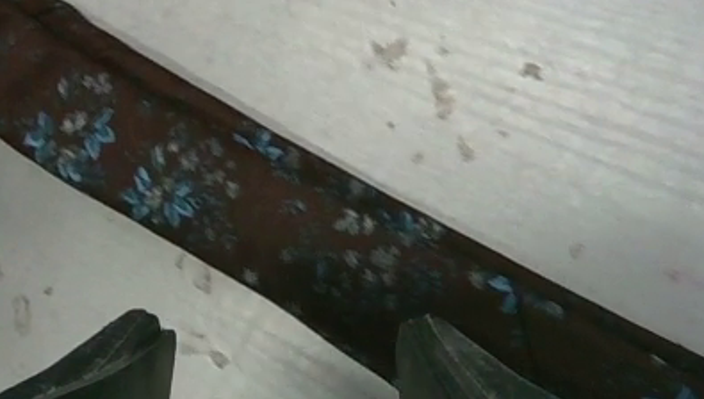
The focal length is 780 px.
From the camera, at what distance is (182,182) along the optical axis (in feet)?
0.60

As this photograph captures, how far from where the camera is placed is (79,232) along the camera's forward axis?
211 millimetres

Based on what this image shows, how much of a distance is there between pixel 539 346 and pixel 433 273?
0.086 ft

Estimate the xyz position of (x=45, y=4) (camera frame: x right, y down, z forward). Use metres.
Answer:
(-0.085, -0.054, 0.211)

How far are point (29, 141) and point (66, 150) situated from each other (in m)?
0.01

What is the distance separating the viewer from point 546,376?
0.16m

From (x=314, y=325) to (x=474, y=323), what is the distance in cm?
3.8

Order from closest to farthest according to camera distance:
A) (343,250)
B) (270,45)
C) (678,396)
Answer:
(678,396) < (343,250) < (270,45)

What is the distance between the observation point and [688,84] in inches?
6.58

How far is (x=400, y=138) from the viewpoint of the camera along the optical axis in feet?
0.61

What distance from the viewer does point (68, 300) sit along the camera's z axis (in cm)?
21.2

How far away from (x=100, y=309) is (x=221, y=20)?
0.09m

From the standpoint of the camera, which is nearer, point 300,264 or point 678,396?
point 678,396

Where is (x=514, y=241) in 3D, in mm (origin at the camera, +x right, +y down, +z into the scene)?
(36, 10, 176)

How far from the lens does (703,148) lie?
0.544 ft

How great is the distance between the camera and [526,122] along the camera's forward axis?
0.18m

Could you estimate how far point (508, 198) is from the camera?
177 millimetres

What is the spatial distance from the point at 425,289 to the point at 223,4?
91mm

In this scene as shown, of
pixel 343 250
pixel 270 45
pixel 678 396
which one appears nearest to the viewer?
pixel 678 396

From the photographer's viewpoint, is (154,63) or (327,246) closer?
(327,246)

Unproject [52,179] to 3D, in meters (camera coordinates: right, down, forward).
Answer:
(-0.085, -0.006, 0.215)
